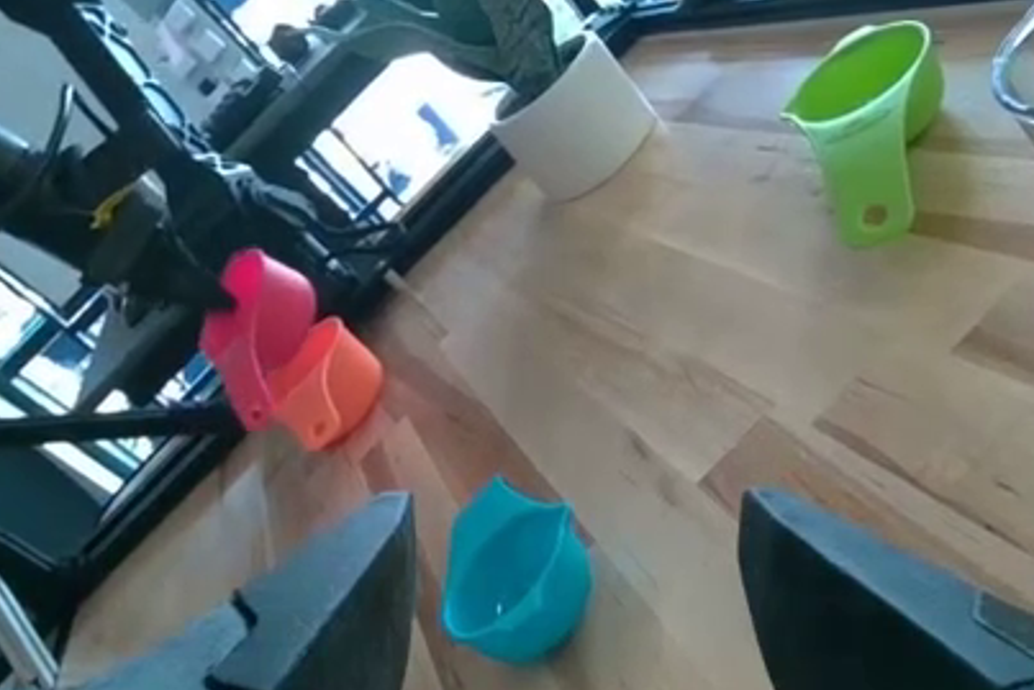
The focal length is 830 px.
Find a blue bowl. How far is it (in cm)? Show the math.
Pixel: (519, 557)
Opposite edges: (485, 651), (544, 504)
Apparent size = sqrt((544 - 485)^2 + (651 - 504)^2) = 158 px
Actual size ≈ 6.2 cm
Distance = focal length * actual size / apparent size = 830 * 6.2 / 158 = 32.6 cm
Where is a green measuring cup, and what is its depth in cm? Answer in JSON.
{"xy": [894, 96], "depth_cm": 34.0}
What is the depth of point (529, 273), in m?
0.562
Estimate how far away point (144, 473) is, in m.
0.813
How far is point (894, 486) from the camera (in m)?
0.262
